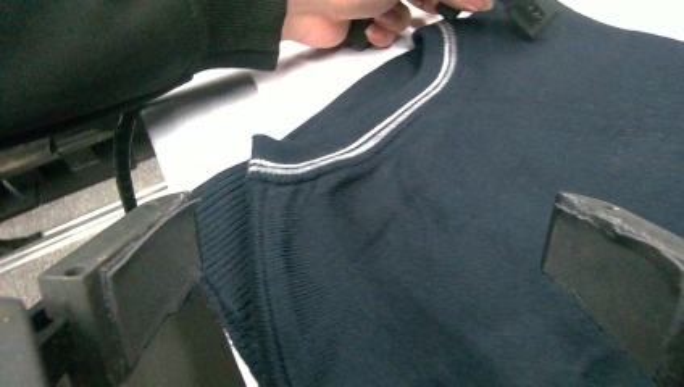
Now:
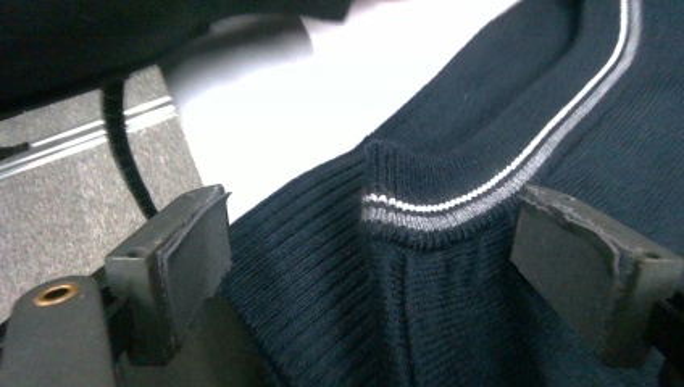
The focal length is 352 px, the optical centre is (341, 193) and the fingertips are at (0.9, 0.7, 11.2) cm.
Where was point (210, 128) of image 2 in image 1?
[180, 150]
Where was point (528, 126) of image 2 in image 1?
[364, 127]
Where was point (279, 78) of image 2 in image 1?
[233, 113]
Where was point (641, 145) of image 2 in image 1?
[437, 135]
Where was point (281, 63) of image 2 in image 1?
[235, 104]
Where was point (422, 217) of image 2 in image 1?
[281, 169]
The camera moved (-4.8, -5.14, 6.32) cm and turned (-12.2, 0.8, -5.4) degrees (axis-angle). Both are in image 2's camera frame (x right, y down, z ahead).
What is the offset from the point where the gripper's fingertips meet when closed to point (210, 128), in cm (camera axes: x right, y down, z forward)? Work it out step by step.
Same point in image 1: (180, 150)
Lens distortion: small
Without the rotation = (180, 150) rotated by (12.2, -0.8, 5.4) degrees = (174, 54)
Shift in y = 54 - 128 = -74 px
Pixels from centre = 54 - 193 = -139 px
Depth = (focal length * move down - pixels from centre * move ahead) / shift = (352 * (-5.14) - (-139) * 6.32) / (-74) = (-1809.28 - (-878.48)) / (-74) = -930.8 / (-74) = 12.6 cm
Right of the camera = (x - centre x) * depth / focal length = (210 - 341) * 12.6 / 352 = -4.7 cm
Down from the camera = (y - centre y) * depth / focal length = (128 - 193) * 12.6 / 352 = -2.3 cm
From the fingertips = (right, down, depth) - fingertips = (-4.7, -2.3, 12.6) - (0.9, 0.7, 11.2) = (-5.6, -3.0, 1.4) cm
Between the fingers? no
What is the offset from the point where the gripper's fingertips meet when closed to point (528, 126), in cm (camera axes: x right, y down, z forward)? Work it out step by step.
Same point in image 1: (364, 127)
Lens distortion: small
Without the rotation = (364, 127) rotated by (12.2, -0.8, 5.4) degrees = (371, 48)
Shift in x = 371 - 528 = -157 px
Pixels from centre = 371 - 341 = 30 px
Depth = (focal length * move right - pixels from centre * move ahead) / shift = (352 * (-4.8) - 30 * 6.32) / (-157) = (-1689.6 - 189.6) / (-157) = -1879.2 / (-157) = 12.0 cm
Right of the camera = (x - centre x) * depth / focal length = (528 - 341) * 12.0 / 352 = 6.4 cm
Down from the camera = (y - centre y) * depth / focal length = (126 - 193) * 12.0 / 352 = -2.3 cm
From the fingertips = (right, down, depth) - fingertips = (6.4, -2.3, 12.0) - (0.9, 0.7, 11.2) = (5.5, -3.0, 0.8) cm
Between the fingers? no
